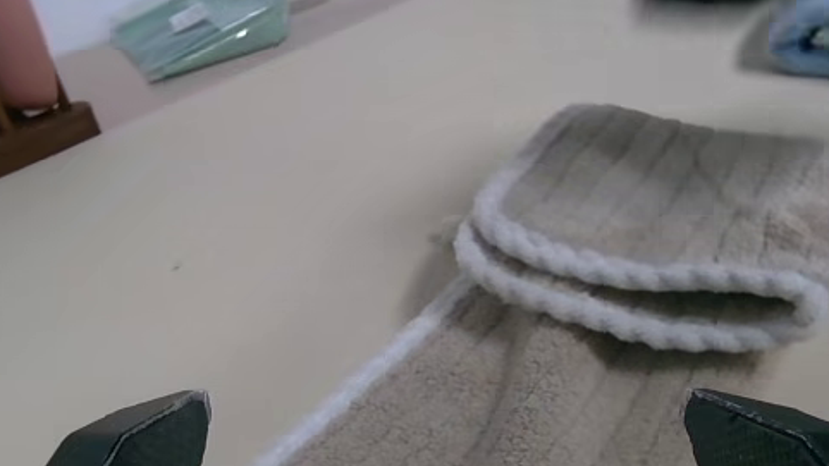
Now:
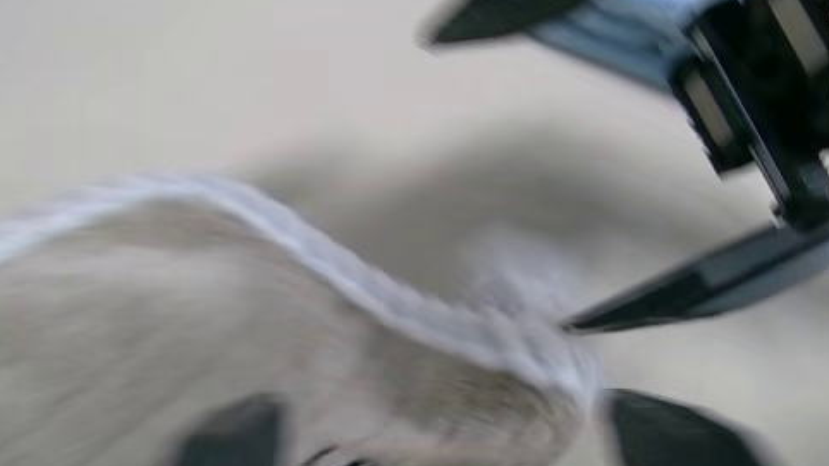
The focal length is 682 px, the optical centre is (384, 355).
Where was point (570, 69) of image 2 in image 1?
out of view
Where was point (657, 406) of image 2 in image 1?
on the gripper
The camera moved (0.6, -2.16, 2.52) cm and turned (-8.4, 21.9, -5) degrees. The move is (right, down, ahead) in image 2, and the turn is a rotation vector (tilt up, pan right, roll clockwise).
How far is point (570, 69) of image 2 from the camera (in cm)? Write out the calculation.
In image 1: out of view, so can't triangulate
Estimated depth: about 35.3 cm
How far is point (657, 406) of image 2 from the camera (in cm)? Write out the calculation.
In image 1: it moves with the camera, so can't triangulate
Estimated depth: about 9.8 cm
